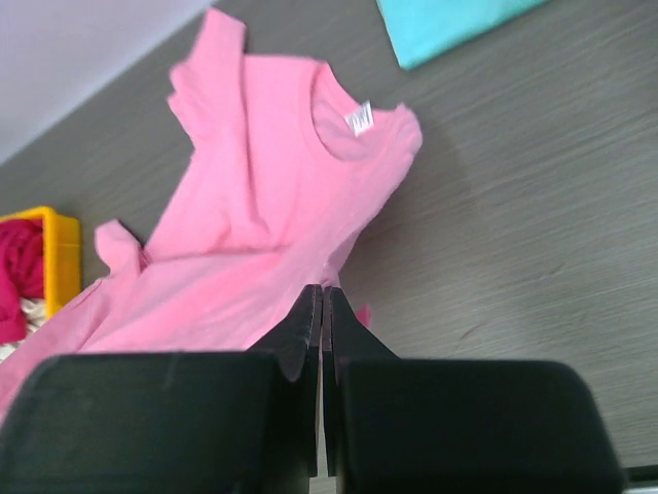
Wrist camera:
I'm wondering how far the spot at 577,154 is from the spot at 335,193. Measure in cm. Reply in plain English. -> It comes to 25.5 centimeters.
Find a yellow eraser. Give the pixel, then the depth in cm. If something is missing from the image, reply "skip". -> skip
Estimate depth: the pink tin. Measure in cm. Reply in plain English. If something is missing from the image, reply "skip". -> skip
Say which is nearer to the lens: the bin or the spot at 344,334. Reply in plain English. If something is missing from the image, reply "skip". -> The nearer one is the spot at 344,334.
What's the camera's distance to the spot at 451,50? Measure in cm. Reply in plain English. -> Somewhere near 44.1 centimeters.
Does the photo show a pink shirt? -> yes
